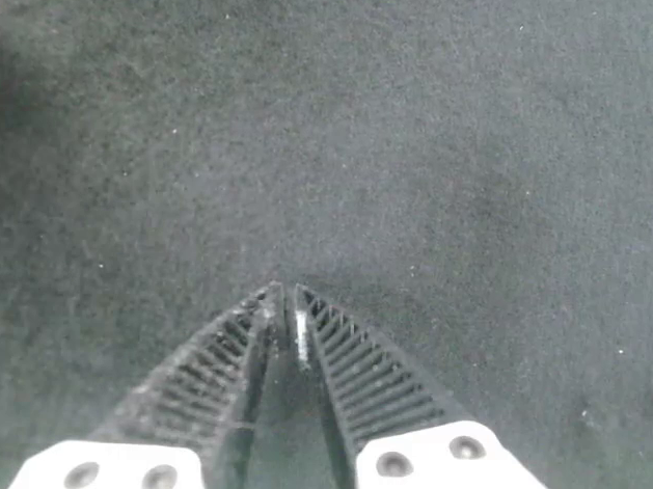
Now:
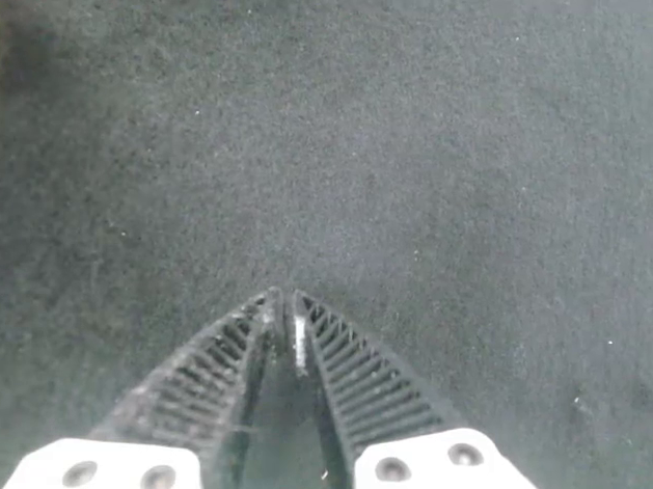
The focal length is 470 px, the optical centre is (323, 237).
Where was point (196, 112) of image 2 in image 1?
[173, 131]
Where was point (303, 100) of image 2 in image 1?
[289, 110]
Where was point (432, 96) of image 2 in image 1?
[428, 97]
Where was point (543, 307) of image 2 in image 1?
[549, 318]
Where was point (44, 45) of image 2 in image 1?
[8, 68]
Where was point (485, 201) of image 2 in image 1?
[486, 209]
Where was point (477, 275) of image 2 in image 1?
[478, 288]
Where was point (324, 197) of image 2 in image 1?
[313, 214]
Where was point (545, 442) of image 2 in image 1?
[551, 458]
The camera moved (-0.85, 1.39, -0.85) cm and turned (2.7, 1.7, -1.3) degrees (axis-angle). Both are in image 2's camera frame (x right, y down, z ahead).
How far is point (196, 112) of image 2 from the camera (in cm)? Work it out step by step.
In image 1: (173, 131)
Lens distortion: small
Without the rotation = (173, 131) rotated by (-2.7, -1.7, 1.3) degrees = (161, 150)
Parallax in y = 150 − 112 = 38 px
Pixels from centre = 150 − 237 = -87 px
Depth = (focal length × move down − pixels from centre × move ahead) ÷ parallax = (470 × 1.39 − (-87) × (-0.85)) ÷ 38 = (653.3 − 73.95) ÷ 38 = 579.35 ÷ 38 = 15.2 cm
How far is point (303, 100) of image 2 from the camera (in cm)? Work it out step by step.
In image 1: (289, 110)
Lens distortion: small
Without the rotation = (289, 110) rotated by (-2.7, -1.7, 1.3) degrees = (278, 132)
Parallax in y = 132 − 100 = 32 px
Pixels from centre = 132 − 237 = -105 px
Depth = (focal length × move down − pixels from centre × move ahead) ÷ parallax = (470 × 1.39 − (-105) × (-0.85)) ÷ 32 = (653.3 − 89.25) ÷ 32 = 564.05 ÷ 32 = 17.6 cm
